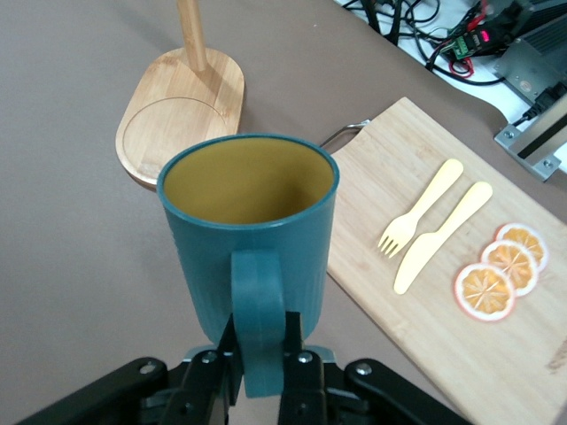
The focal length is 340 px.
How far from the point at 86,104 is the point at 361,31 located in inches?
15.82

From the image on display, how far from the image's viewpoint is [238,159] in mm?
188

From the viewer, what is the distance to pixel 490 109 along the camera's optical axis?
0.462m

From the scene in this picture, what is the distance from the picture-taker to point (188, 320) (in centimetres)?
33.0

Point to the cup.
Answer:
(249, 222)

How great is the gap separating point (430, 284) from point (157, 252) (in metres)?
0.281

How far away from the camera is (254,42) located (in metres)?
0.493

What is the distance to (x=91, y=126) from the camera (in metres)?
0.413

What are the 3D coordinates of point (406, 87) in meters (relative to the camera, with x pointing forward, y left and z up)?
(0.478, -0.168, 0.181)

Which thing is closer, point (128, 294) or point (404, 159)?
point (128, 294)

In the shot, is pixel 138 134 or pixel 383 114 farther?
pixel 383 114

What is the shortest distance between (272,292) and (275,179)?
85mm

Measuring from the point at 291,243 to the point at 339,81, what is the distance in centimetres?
39.3

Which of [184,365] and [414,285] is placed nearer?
[184,365]

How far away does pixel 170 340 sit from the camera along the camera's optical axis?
0.321 m

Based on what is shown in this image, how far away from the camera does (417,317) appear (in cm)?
33.1

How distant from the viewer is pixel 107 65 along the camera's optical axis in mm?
455

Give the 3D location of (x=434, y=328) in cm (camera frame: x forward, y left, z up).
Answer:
(32.8, -14.2, -10.7)
